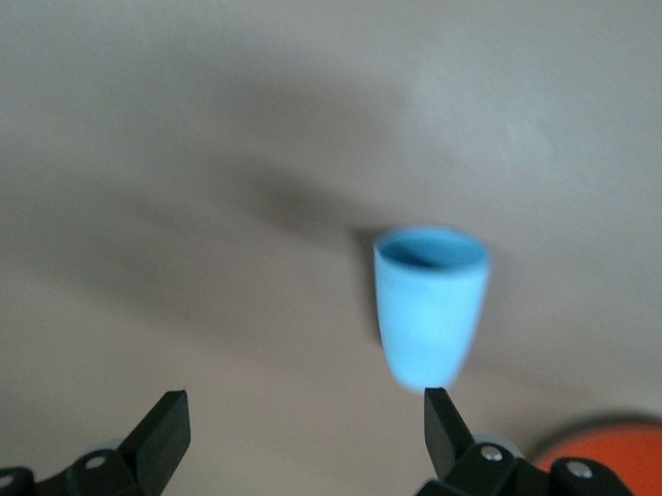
> the spot at pixel x=289, y=479 further from lens than the cup seen at x=429, y=305
Yes or no?
yes
> Estimate how far from the lens the spot at pixel x=295, y=172 is. (Unit: millimetres) Number only.
303
> Is the spot at pixel x=73, y=234 in front of the spot at pixel x=180, y=117, as seen from the camera? Yes or no?
no
> Which is the closer of the two, the spot at pixel x=337, y=64 or the spot at pixel x=111, y=328?
spot at pixel x=337, y=64
> Distance of the spot at pixel x=269, y=403 from the lens (millimetres)? Number only.
386
> how far is it the spot at pixel x=111, y=328 to the cup seen at x=429, y=305
(Unit: millimetres) Number only.
297
